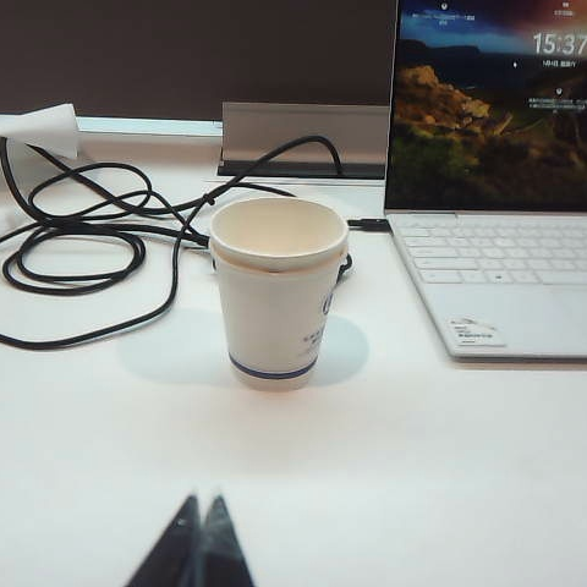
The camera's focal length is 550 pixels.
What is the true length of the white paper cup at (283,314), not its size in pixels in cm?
Roughly 11.1 cm
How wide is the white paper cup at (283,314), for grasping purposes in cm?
Roughly 5.8 cm
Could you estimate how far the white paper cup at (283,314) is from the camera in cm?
Roughly 28.6 cm
